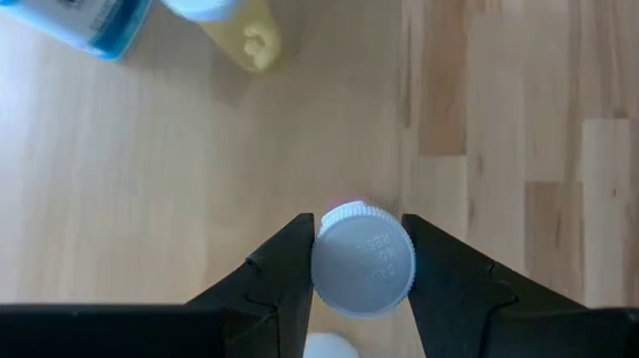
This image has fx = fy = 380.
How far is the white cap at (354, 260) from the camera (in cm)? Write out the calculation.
Real size ≈ 2.5 cm
Edges: (312, 260), (414, 260)
Apparent size = 414 − 312 = 102 px
Distance = focal length × real size ÷ apparent size = 380 × 2.5 ÷ 102 = 9.3 cm
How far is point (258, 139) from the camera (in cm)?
30.9
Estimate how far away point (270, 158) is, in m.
0.31
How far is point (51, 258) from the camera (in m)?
0.32
